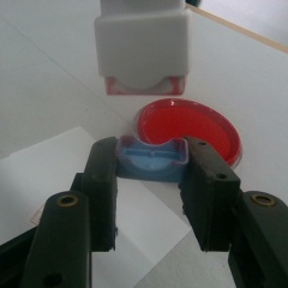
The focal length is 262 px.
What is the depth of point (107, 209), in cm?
6.6
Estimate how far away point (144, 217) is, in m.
0.148
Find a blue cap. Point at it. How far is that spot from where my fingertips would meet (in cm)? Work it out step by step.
Where the fingertips would meet: at (146, 158), depth ≈ 11.2 cm
Blue cap: at (150, 158), depth ≈ 8.3 cm
Forward = object depth - fingertip depth = 8.3 - 11.2 = -2.9 cm
Right of the fingertips ≈ -0.1 cm
Down from the fingertips ≈ -0.2 cm
Total distance = √(forward² + right² + down²) = √((-2.9)² + (-0.1)² + (-0.2)²) = 2.9 cm
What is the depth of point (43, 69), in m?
0.241
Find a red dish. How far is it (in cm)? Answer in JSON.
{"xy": [190, 129], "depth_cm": 19.2}
